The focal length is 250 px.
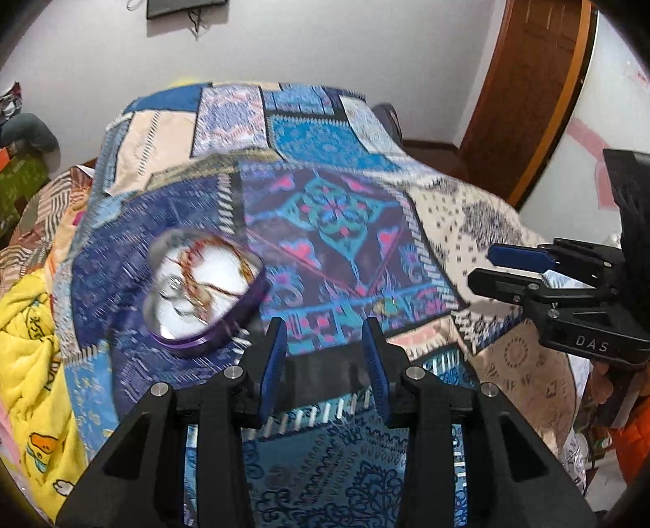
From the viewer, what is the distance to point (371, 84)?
126.0cm

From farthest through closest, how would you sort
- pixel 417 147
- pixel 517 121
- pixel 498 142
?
pixel 417 147, pixel 498 142, pixel 517 121

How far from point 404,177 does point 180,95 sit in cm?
59.2

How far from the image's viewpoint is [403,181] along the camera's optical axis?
0.36 m

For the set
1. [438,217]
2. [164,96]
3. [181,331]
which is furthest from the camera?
[164,96]

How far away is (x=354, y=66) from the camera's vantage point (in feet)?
3.72

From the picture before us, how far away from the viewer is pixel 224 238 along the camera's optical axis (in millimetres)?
193

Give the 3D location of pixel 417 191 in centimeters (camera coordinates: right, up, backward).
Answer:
(12.3, 9.6, -30.9)

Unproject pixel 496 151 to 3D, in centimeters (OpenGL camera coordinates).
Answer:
(127.6, 83.8, -142.4)

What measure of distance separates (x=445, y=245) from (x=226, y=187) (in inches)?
9.98

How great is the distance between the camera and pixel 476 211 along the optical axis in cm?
28.8

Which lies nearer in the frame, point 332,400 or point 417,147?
point 332,400

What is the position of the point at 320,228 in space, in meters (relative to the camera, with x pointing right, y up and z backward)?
(-0.004, 0.033, -0.238)

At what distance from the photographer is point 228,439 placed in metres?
0.05

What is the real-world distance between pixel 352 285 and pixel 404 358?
0.14 metres

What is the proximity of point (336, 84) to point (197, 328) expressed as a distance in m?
1.52

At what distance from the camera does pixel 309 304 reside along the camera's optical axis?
203 mm

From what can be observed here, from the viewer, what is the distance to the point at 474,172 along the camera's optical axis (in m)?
1.70

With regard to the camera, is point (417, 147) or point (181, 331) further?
point (417, 147)

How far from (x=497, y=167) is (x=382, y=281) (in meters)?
1.88

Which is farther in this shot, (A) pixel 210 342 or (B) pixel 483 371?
(B) pixel 483 371

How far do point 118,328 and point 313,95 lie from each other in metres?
0.69

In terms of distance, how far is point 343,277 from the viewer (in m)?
0.23
